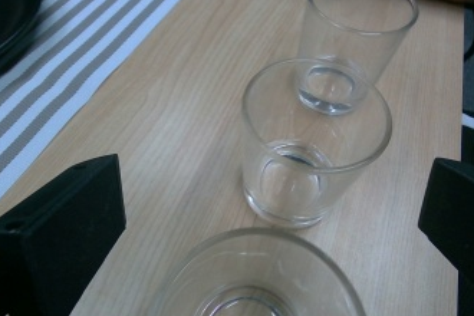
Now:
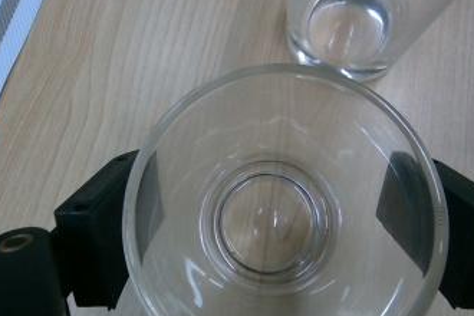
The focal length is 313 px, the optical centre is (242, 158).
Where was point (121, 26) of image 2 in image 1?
[190, 61]
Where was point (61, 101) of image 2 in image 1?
[141, 92]
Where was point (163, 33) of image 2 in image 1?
[216, 70]
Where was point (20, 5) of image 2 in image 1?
[129, 39]
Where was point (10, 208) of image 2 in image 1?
[89, 146]
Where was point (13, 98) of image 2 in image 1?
[110, 85]
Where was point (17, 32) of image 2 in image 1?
[123, 52]
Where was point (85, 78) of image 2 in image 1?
[160, 83]
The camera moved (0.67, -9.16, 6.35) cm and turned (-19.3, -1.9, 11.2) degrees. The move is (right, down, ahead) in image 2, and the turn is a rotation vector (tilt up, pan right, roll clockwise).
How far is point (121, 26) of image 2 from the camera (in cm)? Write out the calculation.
Same point in image 1: (190, 61)
Lens distortion: small
With the camera's turn undone = (190, 61) rotated by (19.3, 1.9, -11.2) degrees = (160, -57)
Parallax in y = -57 - 26 = -83 px
Pixels from centre = -57 - 158 = -215 px
Depth = (focal length · move down - pixels from centre · move ahead) / parallax = (313 · (-9.16) - (-215) · 6.35) / (-83) = (-2867.08 - (-1365.25)) / (-83) = -1501.83 / (-83) = 18.1 cm
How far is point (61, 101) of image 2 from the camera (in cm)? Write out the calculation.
Same point in image 1: (141, 92)
Lens distortion: small
With the camera's turn undone = (141, 92) rotated by (19.3, 1.9, -11.2) degrees = (117, -5)
Parallax in y = -5 - 101 = -106 px
Pixels from centre = -5 - 158 = -163 px
Depth = (focal length · move down - pixels from centre · move ahead) / parallax = (313 · (-9.16) - (-163) · 6.35) / (-106) = (-2867.08 - (-1035.05)) / (-106) = -1832.03 / (-106) = 17.3 cm
